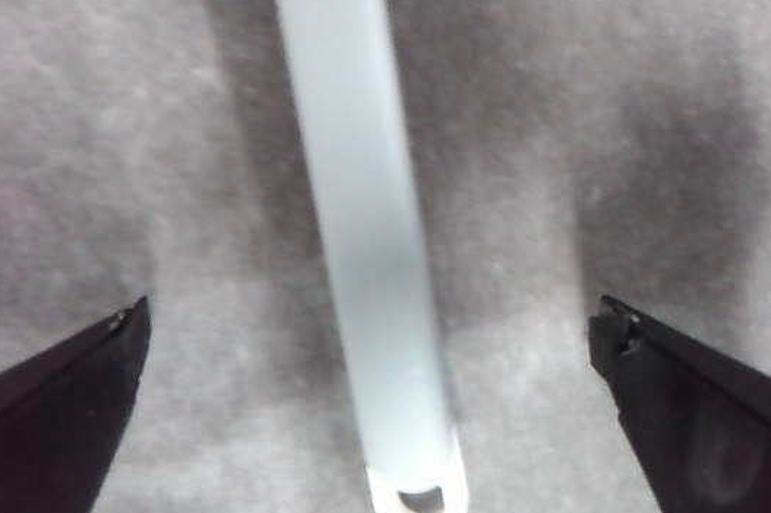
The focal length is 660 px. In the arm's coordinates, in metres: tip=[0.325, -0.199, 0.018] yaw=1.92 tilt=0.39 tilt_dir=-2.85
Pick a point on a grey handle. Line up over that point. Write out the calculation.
Grey handle: pixel (355, 203)
Spot straight below the gripper: (374, 321)
Offset right in the image ≈ -0.003 m
Offset up in the image ≈ 0.023 m
Image right, in the arm's axes = (cos(yaw), sin(yaw)) = (cos(1.92), sin(1.92)) = (-0.342, 0.940)
Image up, in the arm's axes = (-sin(yaw), cos(yaw)) = (-0.940, -0.342)
Move = offset right × image right + offset up × image up = -0.003 × (-0.342, 0.940) + 0.023 × (-0.940, -0.342) = (-0.021, -0.011) m
Target = tip + move = (0.325, -0.199) + (-0.021, -0.011) = (0.304, -0.210) m
Length of the move = √((-0.021)² + (-0.011)²) = 0.024 m
Lined up to begin with (within 0.02 m)? 0.024 ≥ 0.02, so no
